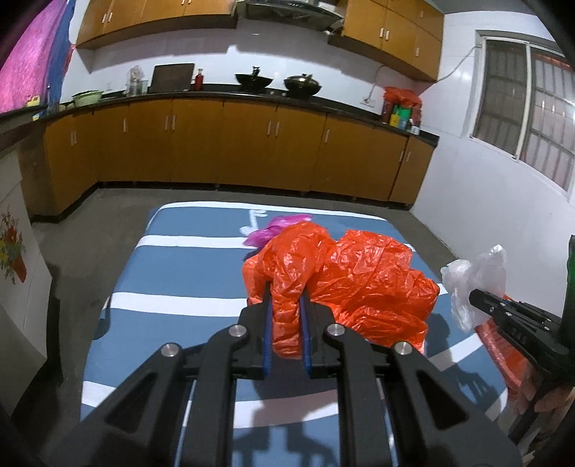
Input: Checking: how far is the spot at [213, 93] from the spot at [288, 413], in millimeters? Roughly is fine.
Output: 1643 mm
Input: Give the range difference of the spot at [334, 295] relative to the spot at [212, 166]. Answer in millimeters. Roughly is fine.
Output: -1413 mm
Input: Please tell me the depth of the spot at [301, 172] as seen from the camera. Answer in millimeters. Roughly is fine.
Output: 1675 mm
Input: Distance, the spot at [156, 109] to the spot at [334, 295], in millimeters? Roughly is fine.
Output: 1709 mm
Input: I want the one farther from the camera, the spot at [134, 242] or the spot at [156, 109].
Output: The spot at [156, 109]
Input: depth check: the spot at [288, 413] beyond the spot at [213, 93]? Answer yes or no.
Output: No
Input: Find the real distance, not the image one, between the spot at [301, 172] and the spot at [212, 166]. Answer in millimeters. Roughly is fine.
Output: 686 mm
